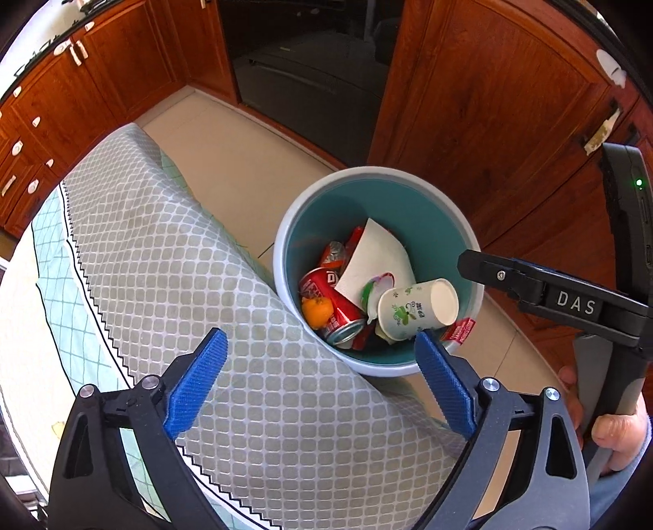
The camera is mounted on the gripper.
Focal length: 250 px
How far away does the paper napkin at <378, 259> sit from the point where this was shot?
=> 33.2 cm
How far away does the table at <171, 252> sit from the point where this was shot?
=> 17.8 cm
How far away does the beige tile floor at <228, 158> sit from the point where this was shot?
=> 83.0 cm
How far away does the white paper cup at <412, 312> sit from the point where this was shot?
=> 26.1 cm
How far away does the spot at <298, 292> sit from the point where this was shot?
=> 32.9 cm
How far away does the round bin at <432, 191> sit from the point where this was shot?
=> 27.3 cm
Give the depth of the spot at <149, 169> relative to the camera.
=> 21.6 cm
